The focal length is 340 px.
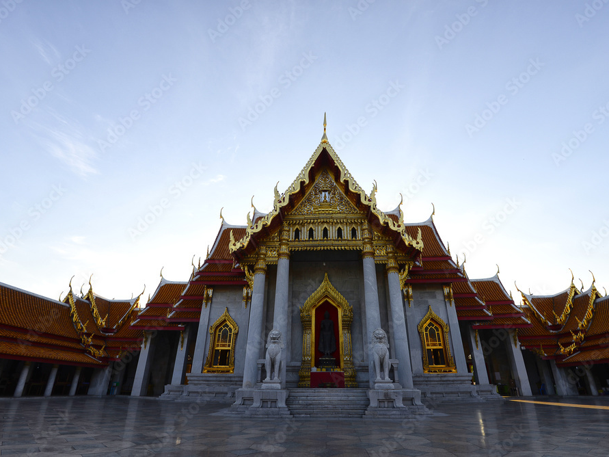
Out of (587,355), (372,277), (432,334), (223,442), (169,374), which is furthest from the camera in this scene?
(169,374)

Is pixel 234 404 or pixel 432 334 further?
pixel 432 334

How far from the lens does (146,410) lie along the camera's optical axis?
1056cm

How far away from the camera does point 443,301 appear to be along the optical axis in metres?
16.3

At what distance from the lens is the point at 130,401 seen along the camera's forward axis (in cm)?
1529

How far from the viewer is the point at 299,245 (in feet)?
42.5

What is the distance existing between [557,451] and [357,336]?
31.5 ft

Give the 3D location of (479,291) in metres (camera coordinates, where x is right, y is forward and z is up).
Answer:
(11.54, 21.80, -4.19)

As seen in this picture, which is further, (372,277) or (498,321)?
(498,321)

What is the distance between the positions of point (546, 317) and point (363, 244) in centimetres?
1991

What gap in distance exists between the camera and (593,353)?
18886 millimetres

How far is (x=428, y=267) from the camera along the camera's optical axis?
16951mm

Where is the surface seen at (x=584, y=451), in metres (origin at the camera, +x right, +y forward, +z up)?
(3.49, 4.08, -2.78)

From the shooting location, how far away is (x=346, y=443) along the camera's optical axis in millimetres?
5084

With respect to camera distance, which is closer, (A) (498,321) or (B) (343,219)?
(B) (343,219)

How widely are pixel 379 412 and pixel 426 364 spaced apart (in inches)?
263

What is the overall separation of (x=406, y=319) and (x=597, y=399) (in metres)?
10.7

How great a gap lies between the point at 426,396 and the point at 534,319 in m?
14.7

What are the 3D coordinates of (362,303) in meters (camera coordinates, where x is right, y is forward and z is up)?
(2.42, 13.87, -3.11)

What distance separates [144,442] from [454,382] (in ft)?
43.3

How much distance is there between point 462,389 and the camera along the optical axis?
1399 centimetres

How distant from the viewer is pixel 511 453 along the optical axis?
13.3 ft

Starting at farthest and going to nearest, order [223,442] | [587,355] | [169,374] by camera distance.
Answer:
[169,374] > [587,355] > [223,442]
